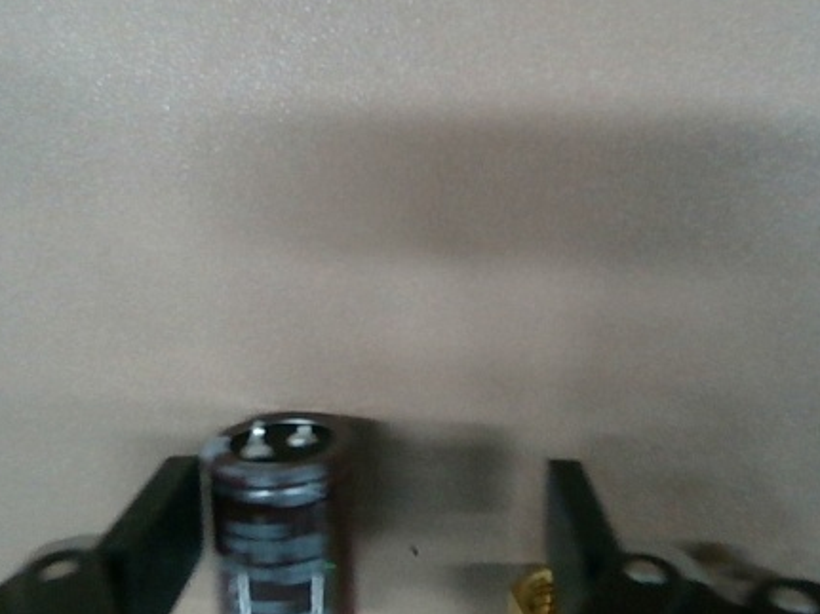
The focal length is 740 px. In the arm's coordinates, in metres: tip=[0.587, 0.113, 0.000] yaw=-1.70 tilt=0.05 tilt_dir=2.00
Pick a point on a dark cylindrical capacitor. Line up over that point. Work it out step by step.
Dark cylindrical capacitor: pixel (274, 472)
Going straight down, the gripper lands at: (372, 512)
Gap right in the image ≈ -0.016 m
Gap up in the image ≈ 0.020 m
Image right, in the arm's axes = (cos(yaw), sin(yaw)) = (cos(-1.70), sin(-1.70)) = (-0.129, -0.992)
Image up, in the arm's axes = (-sin(yaw), cos(yaw)) = (0.992, -0.129)
Move = gap right × image right + gap up × image up = -0.016 × (-0.129, -0.992) + 0.020 × (0.992, -0.129) = (0.022, 0.013) m
Target = tip + move = (0.587, 0.113) + (0.022, 0.013) = (0.609, 0.126) m
Distance to move = √(0.022² + 0.013²) = 0.026 m
Already lined up (within 0.02 m)? 0.026 ≥ 0.02, so no
